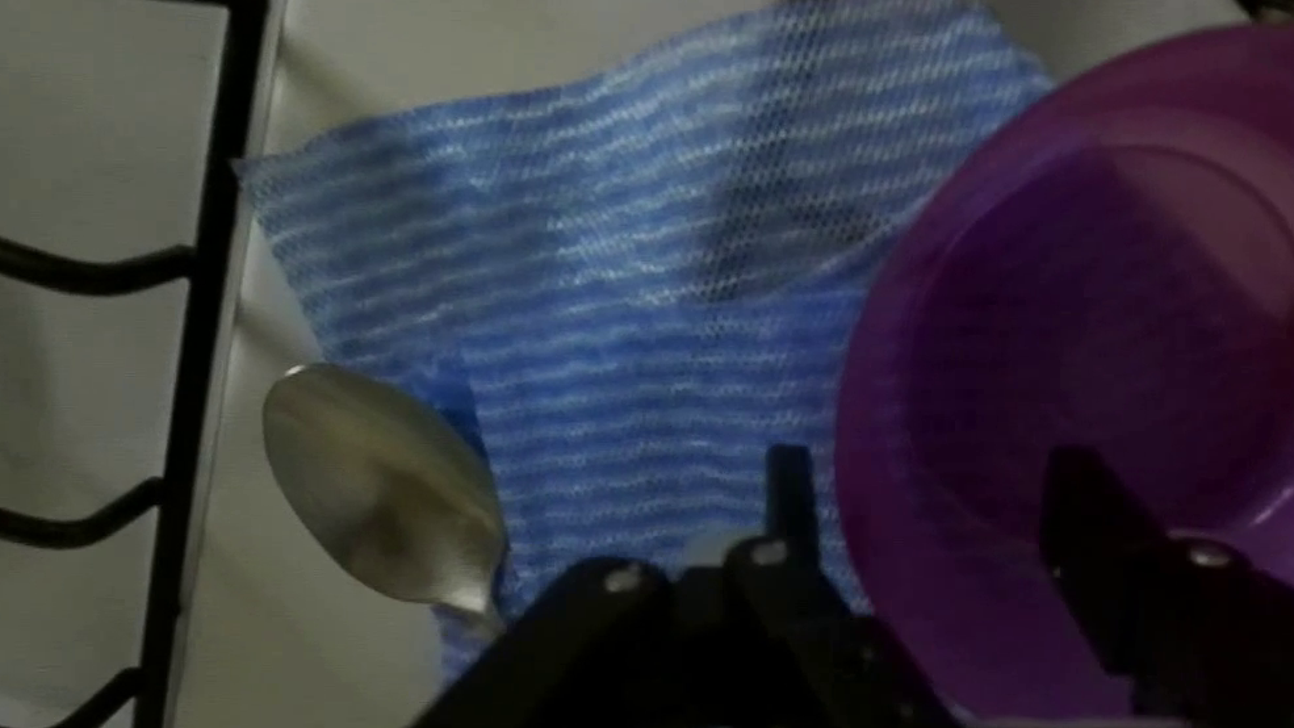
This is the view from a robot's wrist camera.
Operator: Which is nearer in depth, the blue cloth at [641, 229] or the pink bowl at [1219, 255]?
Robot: the pink bowl
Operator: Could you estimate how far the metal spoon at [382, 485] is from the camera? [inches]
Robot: 8.3 in
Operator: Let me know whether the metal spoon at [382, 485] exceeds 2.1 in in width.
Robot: no
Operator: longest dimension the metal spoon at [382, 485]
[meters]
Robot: 0.065 m
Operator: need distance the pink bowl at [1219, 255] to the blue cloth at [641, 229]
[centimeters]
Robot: 10.9 cm
